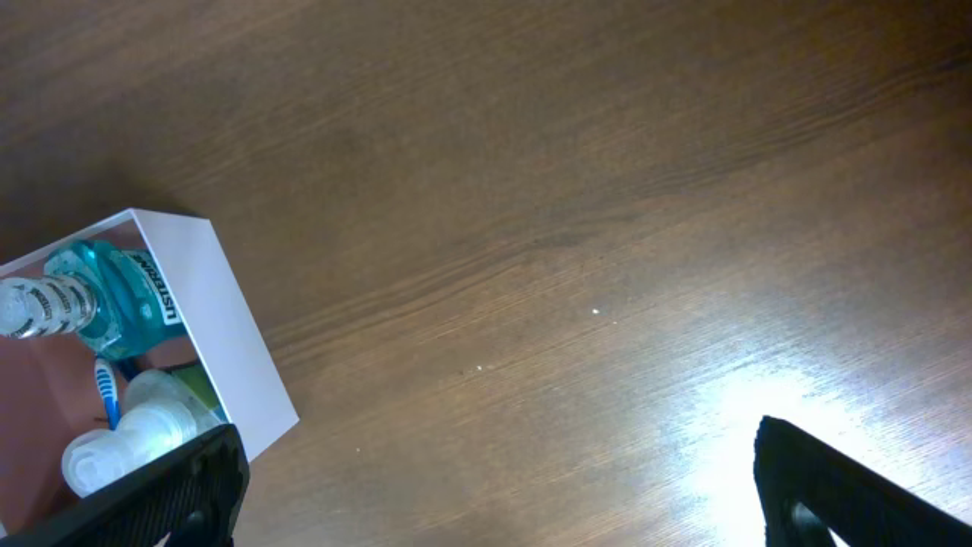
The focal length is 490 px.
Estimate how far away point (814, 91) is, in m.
0.41
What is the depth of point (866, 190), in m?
0.41
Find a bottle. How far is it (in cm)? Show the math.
Location: (99, 297)
Endpoints: (92, 242), (92, 348)
Apparent span = 348 - 242 = 106 px
Physical span: about 6.4 cm
Distance from the camera = focal length * physical span / apparent span = 490 * 6.4 / 106 = 29.6 cm
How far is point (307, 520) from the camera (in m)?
0.43
